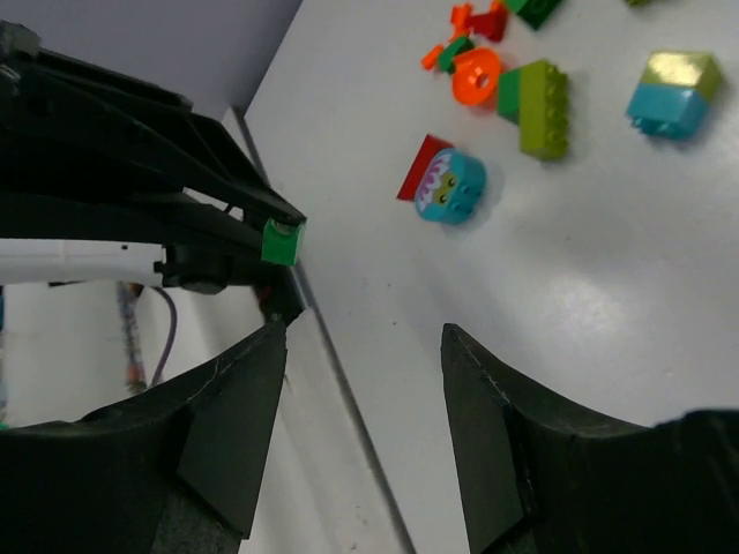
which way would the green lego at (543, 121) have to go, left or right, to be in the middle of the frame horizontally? left
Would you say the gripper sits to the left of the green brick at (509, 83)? yes
